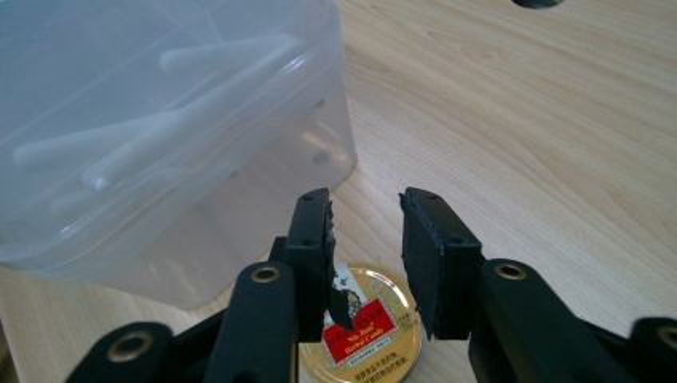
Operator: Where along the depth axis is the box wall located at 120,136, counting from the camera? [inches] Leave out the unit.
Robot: 5.3
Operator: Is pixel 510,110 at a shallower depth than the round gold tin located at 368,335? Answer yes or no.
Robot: no
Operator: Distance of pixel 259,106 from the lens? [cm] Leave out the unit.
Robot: 15.9
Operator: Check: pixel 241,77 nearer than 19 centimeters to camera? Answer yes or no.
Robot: yes
